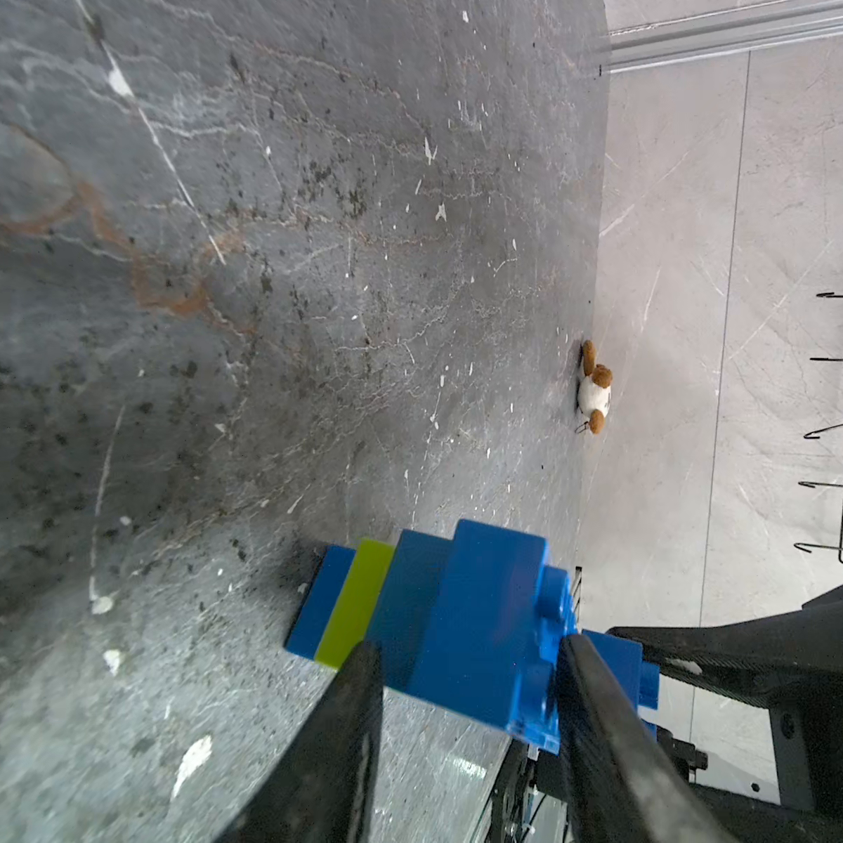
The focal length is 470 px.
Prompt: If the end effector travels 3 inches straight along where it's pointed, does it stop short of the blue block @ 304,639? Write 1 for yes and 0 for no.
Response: 0

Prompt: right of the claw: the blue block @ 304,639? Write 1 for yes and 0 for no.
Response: 0

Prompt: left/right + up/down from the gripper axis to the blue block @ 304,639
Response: 1.9 inches left; 1.3 inches down

